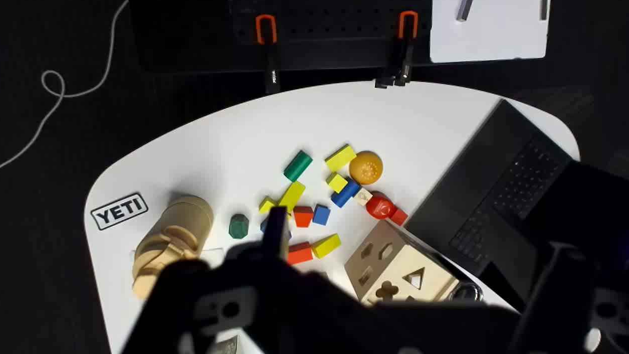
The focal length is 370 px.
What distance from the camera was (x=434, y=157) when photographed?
2.571 feet

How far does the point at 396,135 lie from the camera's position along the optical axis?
76.3cm

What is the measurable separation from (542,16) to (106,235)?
963mm

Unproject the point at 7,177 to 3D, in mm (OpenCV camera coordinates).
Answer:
(-1269, 1, 1530)

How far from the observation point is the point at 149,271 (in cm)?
52.1

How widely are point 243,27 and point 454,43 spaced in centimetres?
40.4

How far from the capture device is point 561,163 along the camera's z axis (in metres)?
0.818

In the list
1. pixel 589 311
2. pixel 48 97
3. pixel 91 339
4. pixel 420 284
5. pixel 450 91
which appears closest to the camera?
pixel 589 311

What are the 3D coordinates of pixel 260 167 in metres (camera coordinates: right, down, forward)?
(-0.109, -0.020, 0.739)

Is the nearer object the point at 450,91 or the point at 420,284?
the point at 420,284

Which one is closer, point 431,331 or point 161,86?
point 431,331

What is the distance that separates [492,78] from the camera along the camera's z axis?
1.633 metres

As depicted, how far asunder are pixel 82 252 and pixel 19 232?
0.855 feet

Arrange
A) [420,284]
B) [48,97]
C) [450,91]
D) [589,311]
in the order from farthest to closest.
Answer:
[48,97], [450,91], [420,284], [589,311]

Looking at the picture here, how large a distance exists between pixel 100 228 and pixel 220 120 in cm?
31.9

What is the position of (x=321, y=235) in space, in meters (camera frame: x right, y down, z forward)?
(0.015, 0.126, 0.788)

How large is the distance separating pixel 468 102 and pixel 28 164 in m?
1.685

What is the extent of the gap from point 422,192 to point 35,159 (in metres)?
1.566

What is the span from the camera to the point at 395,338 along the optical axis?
0.073 metres

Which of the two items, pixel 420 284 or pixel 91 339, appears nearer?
pixel 420 284

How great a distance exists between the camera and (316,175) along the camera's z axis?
0.758m

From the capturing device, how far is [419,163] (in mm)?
782

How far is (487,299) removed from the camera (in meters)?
0.835
